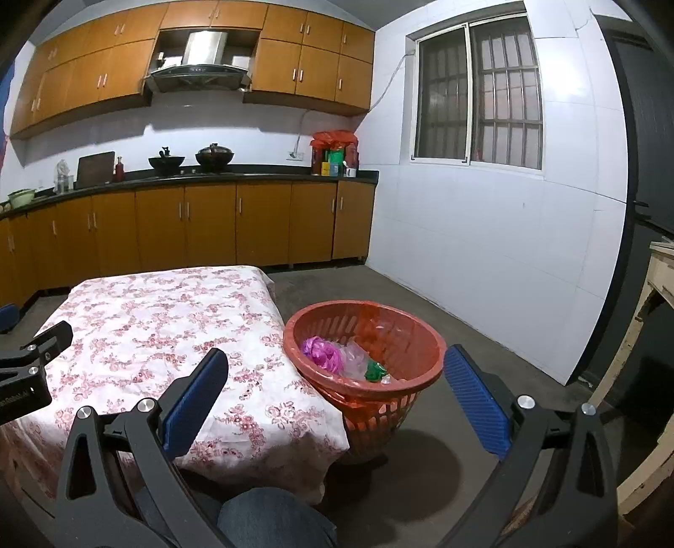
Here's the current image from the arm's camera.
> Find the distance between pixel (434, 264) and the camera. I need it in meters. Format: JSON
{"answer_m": 1.66}
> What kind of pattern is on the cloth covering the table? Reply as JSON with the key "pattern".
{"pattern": "floral"}
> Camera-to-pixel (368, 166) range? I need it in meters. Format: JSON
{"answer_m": 2.18}
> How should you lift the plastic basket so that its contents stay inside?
Grip the rim and keep it upright
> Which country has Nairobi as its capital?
Kenya
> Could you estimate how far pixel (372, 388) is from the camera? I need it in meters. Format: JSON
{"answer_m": 0.30}
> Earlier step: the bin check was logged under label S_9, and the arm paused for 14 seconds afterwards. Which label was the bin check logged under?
S_9
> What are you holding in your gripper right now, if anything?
Nothing
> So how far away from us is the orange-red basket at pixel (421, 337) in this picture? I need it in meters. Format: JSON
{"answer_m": 0.47}
